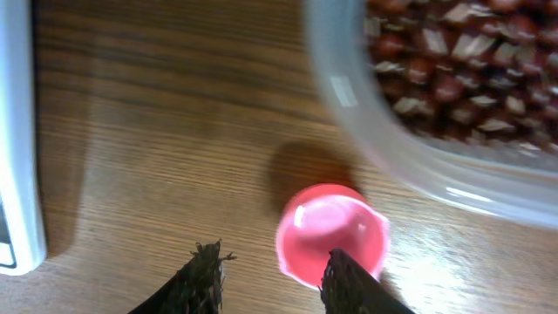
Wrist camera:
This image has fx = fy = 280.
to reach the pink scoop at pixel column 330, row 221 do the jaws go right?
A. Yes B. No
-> A
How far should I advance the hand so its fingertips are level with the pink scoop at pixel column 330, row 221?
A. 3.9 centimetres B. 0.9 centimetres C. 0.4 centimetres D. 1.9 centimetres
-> A
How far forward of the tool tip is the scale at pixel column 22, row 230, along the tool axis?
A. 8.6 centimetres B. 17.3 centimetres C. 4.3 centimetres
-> C
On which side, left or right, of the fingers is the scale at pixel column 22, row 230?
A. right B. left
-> B
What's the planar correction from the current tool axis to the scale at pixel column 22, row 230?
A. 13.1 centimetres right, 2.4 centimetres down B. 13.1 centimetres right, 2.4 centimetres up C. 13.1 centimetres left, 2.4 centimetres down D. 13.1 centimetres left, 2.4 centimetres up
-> C
